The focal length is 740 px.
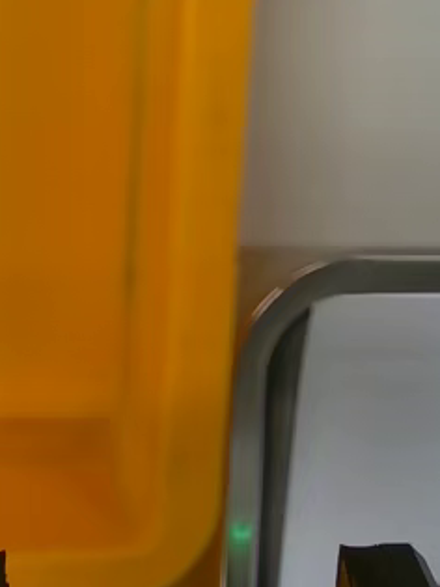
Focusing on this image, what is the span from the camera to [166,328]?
180 mm

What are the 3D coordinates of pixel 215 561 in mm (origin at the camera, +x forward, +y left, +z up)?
(261, 2, -92)

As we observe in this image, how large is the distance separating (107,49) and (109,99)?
1.5 centimetres

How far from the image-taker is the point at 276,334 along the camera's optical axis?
0.227 metres

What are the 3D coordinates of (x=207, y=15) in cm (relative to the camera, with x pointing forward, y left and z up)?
(15.9, 0.3, 6.2)

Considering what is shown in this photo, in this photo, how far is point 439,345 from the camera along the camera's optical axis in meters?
0.270

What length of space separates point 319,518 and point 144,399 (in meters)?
0.105

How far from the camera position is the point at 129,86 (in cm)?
22.4

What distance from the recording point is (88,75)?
22.1cm

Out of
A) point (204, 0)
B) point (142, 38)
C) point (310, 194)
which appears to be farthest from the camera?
point (310, 194)

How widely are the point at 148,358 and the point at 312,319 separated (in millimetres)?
69

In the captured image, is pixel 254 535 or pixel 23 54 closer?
pixel 23 54

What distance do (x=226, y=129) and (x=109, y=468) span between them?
0.118 m

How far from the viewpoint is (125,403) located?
255 millimetres

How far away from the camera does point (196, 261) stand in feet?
0.578

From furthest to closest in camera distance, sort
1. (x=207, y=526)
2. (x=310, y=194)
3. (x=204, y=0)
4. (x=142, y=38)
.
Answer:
(x=310, y=194) > (x=142, y=38) > (x=207, y=526) > (x=204, y=0)

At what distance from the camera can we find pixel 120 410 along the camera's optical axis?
25.5 centimetres

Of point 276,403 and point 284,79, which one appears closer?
point 284,79

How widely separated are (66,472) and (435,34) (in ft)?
0.603

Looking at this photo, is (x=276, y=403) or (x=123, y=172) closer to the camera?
(x=123, y=172)

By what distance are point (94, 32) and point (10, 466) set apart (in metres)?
0.137

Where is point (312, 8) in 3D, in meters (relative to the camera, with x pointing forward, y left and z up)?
(0.229, -0.030, 0.091)

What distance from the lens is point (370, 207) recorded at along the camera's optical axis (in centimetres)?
25.2
